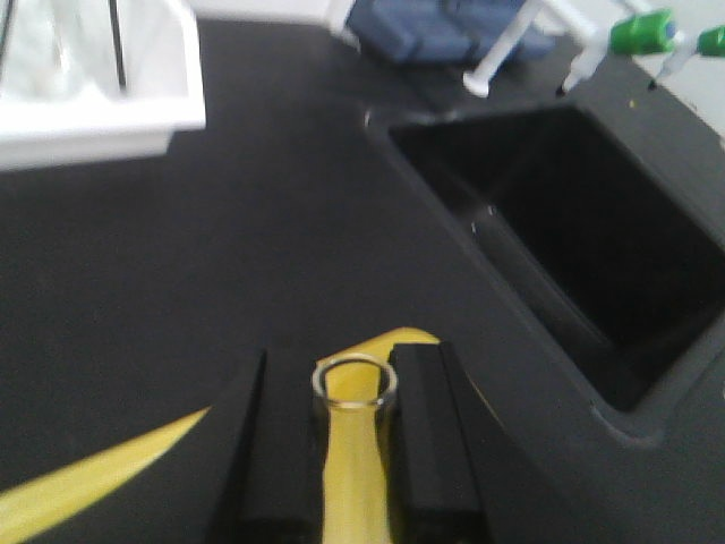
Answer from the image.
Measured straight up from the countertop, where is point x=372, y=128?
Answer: 0.0 centimetres
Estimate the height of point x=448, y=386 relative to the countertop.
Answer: 25.9 centimetres
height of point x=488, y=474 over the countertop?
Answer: 27.3 centimetres
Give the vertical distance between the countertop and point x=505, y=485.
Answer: 27.5 centimetres
